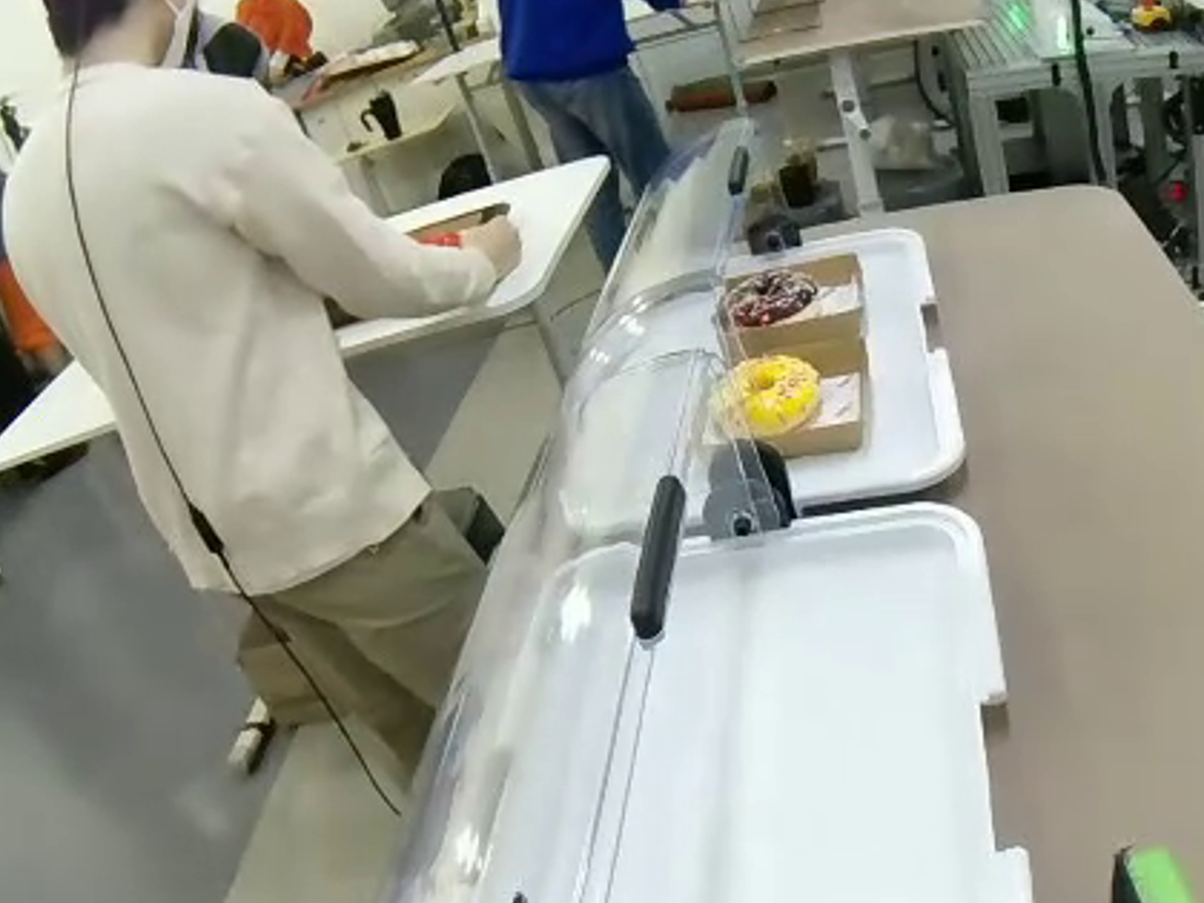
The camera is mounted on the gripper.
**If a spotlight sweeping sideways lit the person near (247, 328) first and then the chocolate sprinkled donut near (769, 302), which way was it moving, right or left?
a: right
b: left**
a

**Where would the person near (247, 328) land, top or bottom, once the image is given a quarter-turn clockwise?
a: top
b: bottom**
a

